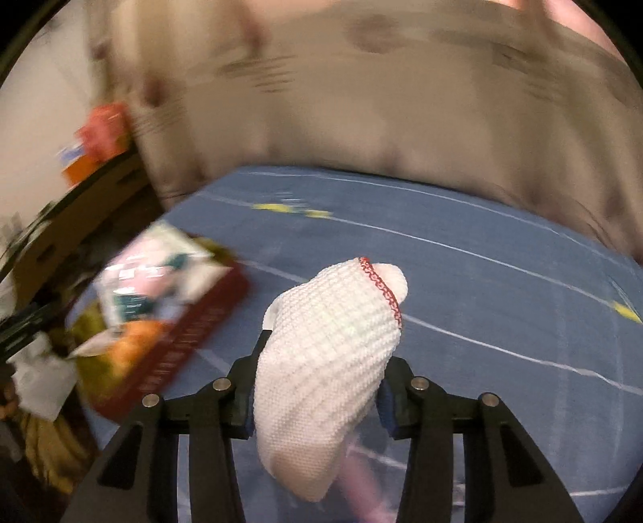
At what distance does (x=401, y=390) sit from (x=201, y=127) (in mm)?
714

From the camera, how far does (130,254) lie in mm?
211

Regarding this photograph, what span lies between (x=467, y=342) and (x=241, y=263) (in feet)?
0.896

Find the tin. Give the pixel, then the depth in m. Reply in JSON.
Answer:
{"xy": [180, 334], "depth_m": 0.207}

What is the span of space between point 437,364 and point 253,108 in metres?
0.578

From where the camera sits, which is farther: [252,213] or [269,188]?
[269,188]

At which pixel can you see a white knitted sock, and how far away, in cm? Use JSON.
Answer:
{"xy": [333, 353], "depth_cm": 7.9}

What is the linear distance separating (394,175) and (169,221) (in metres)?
0.452

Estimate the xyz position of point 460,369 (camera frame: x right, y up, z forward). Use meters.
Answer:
(0.115, -0.079, 0.169)

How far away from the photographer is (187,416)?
0.208 feet

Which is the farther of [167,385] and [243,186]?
[243,186]

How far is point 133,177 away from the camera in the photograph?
0.672 metres

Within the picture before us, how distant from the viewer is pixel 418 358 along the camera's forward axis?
7.28 inches

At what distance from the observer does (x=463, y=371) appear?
167 mm

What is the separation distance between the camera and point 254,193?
46.7 centimetres

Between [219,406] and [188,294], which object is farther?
[188,294]

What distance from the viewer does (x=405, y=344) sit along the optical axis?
0.197 meters

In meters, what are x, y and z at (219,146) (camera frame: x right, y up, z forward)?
(-0.277, 0.348, 0.575)

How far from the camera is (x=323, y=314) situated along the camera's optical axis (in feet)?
0.289
